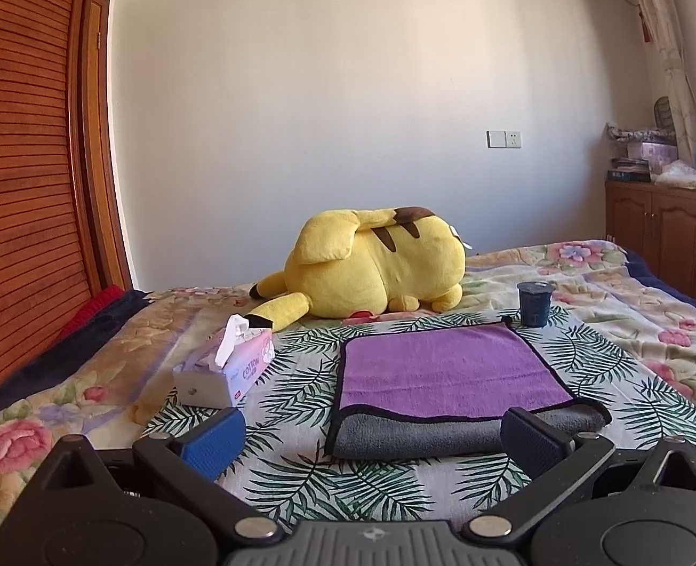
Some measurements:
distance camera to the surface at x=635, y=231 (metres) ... 1.52
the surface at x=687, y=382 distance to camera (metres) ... 0.40
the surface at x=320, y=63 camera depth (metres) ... 1.63
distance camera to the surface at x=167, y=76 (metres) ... 1.63
